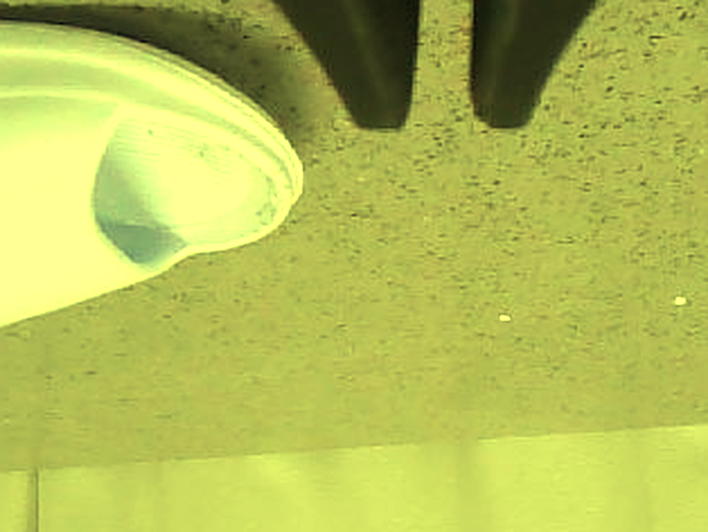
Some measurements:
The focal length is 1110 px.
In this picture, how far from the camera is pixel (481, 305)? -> 44.8 centimetres.
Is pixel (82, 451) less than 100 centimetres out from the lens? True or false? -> True.
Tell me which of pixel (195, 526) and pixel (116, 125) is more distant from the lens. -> Pixel (195, 526).
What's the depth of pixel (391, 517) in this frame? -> 63.1 centimetres.
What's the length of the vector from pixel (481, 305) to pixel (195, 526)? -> 26.5 centimetres.
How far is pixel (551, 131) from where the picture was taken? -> 32.9 centimetres.
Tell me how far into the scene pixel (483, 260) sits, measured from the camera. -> 40.8 centimetres.
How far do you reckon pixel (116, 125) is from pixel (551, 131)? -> 12.8 centimetres.
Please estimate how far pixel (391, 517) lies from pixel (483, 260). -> 26.8 centimetres.
